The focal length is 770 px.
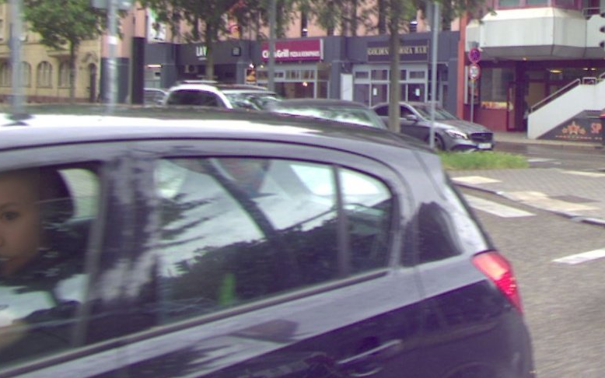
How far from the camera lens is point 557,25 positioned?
27.2 metres

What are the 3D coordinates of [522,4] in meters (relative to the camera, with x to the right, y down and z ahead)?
(8.51, -6.84, 28.58)

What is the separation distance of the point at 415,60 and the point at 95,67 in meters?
26.8

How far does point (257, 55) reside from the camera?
43.6 metres

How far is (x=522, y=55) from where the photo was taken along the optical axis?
30.2 meters

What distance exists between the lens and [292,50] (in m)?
41.0

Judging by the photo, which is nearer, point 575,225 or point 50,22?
point 575,225

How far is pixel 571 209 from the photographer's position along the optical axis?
9.63 metres

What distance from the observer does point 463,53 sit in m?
33.0

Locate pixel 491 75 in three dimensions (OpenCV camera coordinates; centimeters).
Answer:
(861, -496, 3422)

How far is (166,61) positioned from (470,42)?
24.5 m

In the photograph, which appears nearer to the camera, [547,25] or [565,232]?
[565,232]

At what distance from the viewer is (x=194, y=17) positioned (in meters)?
23.6

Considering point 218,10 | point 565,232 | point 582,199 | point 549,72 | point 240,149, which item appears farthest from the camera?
point 549,72

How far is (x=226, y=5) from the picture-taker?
22.2 meters

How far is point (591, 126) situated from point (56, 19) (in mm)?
19452

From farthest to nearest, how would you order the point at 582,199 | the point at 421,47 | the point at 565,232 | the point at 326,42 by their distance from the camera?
1. the point at 326,42
2. the point at 421,47
3. the point at 582,199
4. the point at 565,232

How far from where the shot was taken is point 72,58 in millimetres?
57034

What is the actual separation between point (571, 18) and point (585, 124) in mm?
3976

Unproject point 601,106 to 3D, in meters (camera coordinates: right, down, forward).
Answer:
(10.60, -2.78, 26.28)

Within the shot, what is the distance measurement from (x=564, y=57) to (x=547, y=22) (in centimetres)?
365

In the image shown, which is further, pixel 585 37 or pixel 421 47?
pixel 421 47

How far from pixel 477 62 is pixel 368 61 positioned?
6419 millimetres
